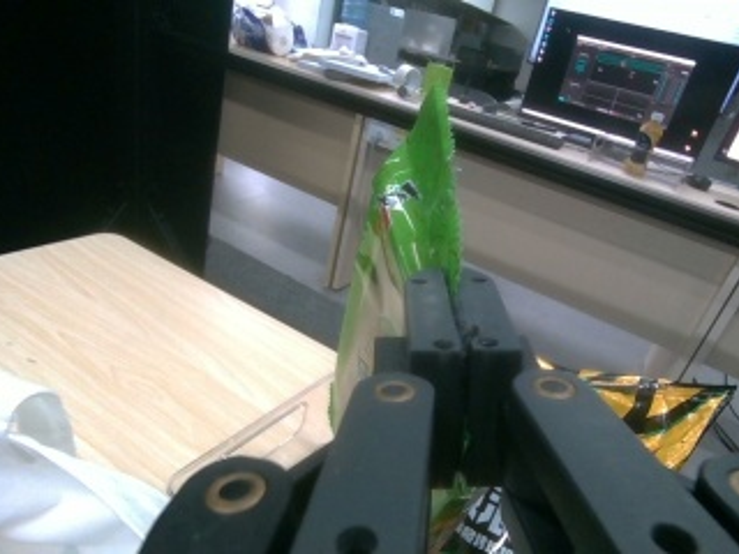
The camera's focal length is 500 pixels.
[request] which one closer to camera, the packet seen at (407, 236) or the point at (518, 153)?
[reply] The packet seen at (407, 236) is nearer the lens.
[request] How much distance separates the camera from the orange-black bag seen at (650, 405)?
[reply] It's roughly 25.6 centimetres from the lens.
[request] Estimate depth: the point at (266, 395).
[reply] About 46.1 centimetres from the camera.
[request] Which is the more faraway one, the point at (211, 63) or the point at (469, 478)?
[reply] The point at (211, 63), by depth.
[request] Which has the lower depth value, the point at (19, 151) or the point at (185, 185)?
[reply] Looks like the point at (19, 151).
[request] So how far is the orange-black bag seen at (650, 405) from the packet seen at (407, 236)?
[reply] Estimated: 19.6 centimetres.
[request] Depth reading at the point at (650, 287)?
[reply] Its depth is about 136.6 centimetres.
